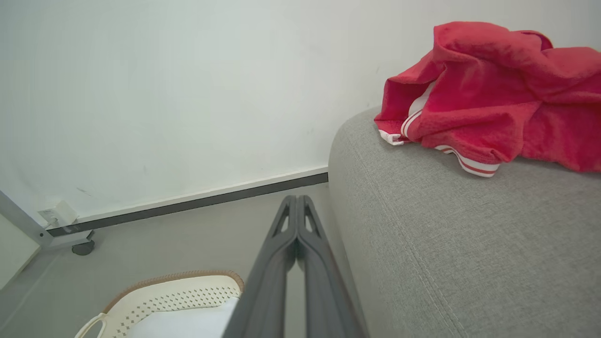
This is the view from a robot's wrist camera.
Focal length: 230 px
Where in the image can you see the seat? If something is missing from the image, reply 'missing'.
column 446, row 226
